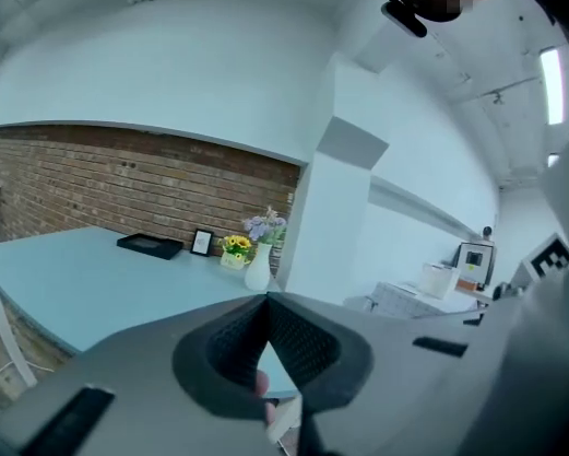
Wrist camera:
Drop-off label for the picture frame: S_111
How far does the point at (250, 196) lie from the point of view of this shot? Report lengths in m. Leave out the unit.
0.995
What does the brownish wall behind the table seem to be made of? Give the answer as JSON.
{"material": "brick"}
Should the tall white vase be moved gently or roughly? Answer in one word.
Gently
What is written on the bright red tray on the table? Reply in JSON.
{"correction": "The tray on the table is black, not bright red, and no writing can be seen on it."}
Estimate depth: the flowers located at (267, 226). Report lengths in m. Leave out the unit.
0.637
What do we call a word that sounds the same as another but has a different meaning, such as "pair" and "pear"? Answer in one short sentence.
It is called a homophone.
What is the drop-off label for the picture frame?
The drop-off label for the picture frame is S_111.
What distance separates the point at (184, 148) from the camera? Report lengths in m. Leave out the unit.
0.833
